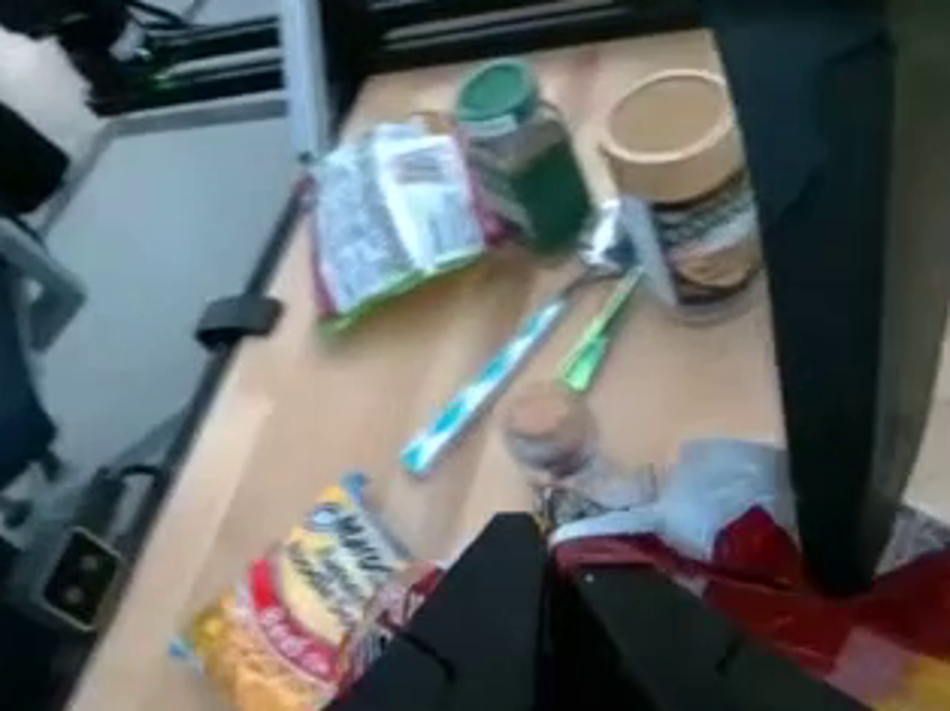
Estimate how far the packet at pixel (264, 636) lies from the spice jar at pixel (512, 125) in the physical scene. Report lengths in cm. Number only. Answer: 26
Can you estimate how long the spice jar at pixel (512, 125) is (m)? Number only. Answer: 0.11
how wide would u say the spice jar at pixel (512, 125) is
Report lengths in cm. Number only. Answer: 5
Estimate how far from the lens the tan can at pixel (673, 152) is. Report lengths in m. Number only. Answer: 0.40
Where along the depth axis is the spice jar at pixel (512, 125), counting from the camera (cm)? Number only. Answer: 47
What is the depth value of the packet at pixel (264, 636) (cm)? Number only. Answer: 42
